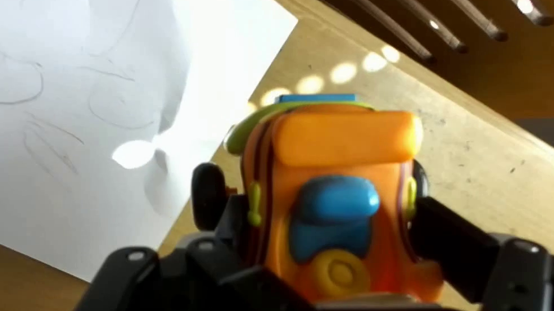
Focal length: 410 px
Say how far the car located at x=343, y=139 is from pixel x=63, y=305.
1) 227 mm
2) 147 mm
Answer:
1) 227 mm
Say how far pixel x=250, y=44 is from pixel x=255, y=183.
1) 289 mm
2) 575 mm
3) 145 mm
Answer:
3) 145 mm
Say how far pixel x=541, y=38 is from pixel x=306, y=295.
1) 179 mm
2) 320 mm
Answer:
2) 320 mm
